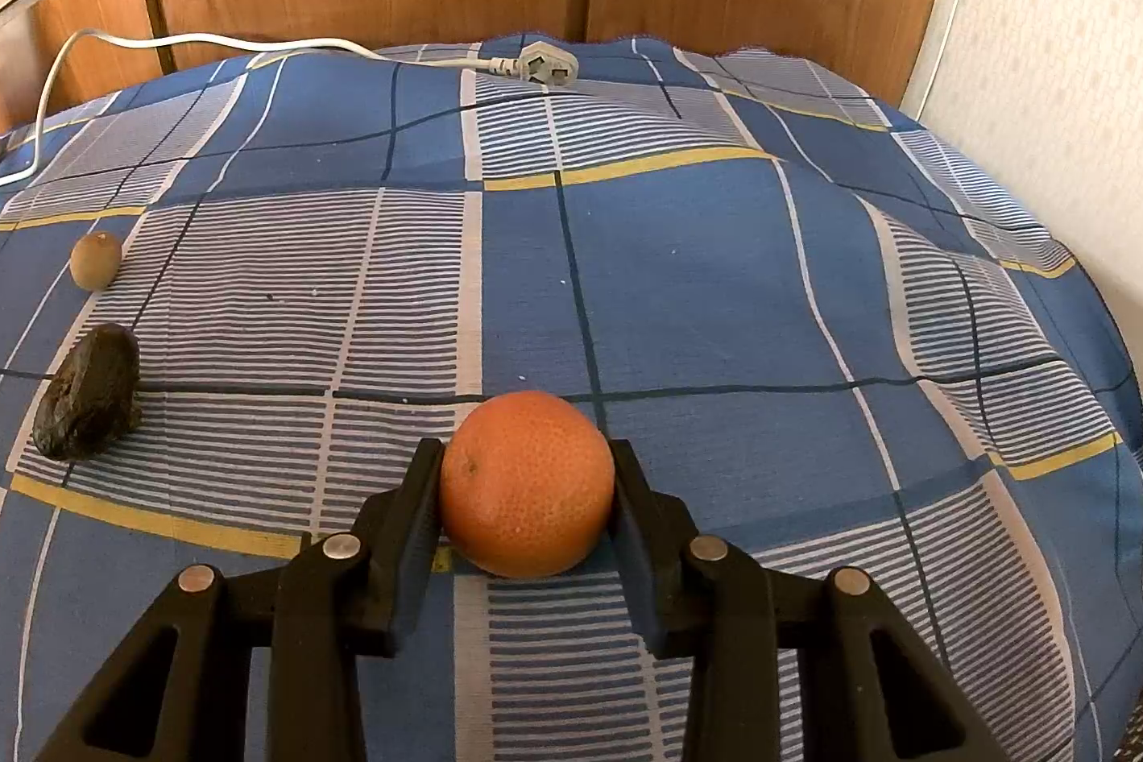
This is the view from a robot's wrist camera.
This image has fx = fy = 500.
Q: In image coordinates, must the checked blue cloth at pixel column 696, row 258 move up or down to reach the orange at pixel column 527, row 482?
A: down
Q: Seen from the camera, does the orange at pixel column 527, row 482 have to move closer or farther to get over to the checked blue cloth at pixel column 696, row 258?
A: farther
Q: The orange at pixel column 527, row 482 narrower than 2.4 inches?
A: Yes.
